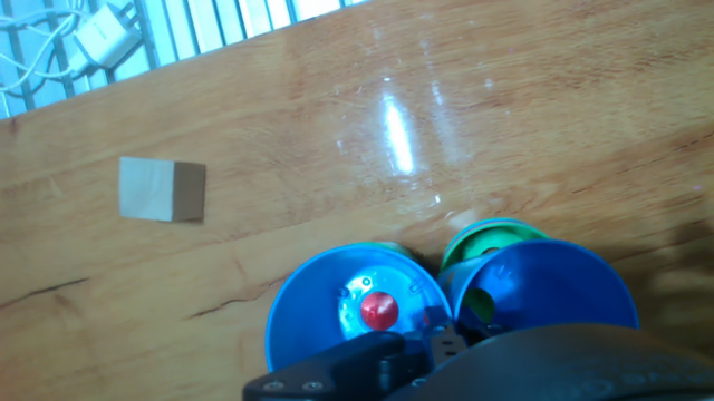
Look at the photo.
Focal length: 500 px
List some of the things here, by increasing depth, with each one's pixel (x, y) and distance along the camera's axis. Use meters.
wooden cube: [157, 189], 0.403 m
white power adapter: [108, 36], 0.438 m

